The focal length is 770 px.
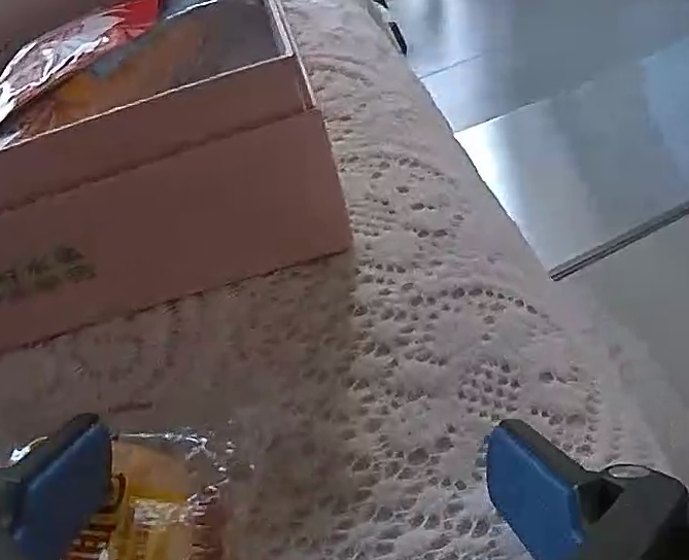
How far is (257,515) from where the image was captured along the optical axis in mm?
177

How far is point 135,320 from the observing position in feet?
0.75

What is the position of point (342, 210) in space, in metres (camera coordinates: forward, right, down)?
(0.220, -0.001, -0.020)

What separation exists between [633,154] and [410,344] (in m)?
0.91

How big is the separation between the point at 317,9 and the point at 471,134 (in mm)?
791

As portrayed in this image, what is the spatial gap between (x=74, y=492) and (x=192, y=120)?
0.361 feet

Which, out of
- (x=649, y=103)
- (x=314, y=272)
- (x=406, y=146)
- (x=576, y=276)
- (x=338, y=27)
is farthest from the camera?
(x=649, y=103)

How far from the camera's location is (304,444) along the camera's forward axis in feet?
0.62

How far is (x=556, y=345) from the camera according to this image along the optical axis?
196 millimetres

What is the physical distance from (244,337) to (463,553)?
0.09 m

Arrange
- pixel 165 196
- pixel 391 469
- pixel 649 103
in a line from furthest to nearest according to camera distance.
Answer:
pixel 649 103
pixel 165 196
pixel 391 469

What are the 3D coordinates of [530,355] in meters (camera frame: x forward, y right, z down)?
(0.193, 0.048, 0.019)

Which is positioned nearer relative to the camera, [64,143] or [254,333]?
[64,143]

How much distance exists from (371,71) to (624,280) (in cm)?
63.6

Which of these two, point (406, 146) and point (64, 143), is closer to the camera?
point (64, 143)

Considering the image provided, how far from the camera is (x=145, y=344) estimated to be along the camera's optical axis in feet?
0.73

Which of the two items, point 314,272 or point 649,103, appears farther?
point 649,103

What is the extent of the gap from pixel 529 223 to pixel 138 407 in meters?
0.81

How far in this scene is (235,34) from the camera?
11.98 inches

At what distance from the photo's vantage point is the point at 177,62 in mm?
285

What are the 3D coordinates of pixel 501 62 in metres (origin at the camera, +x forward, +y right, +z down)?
(1.228, 0.263, -0.359)

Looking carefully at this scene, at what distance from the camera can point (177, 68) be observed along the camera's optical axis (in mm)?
285

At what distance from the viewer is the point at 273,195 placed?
21.1 cm
